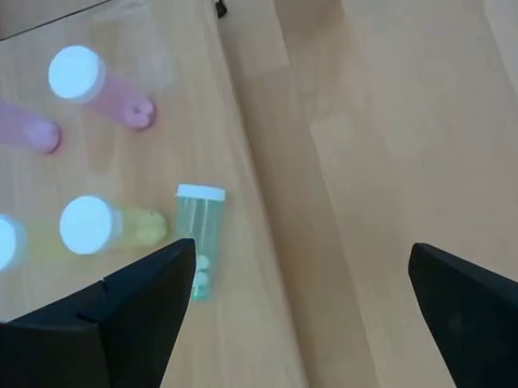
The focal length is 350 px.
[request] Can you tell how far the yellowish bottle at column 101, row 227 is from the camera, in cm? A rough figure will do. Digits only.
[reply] 16
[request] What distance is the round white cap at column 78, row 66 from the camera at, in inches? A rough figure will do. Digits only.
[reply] 6
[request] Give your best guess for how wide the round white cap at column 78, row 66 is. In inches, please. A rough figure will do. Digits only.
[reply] 1
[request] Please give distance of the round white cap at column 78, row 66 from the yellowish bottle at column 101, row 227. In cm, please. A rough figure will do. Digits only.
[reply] 8
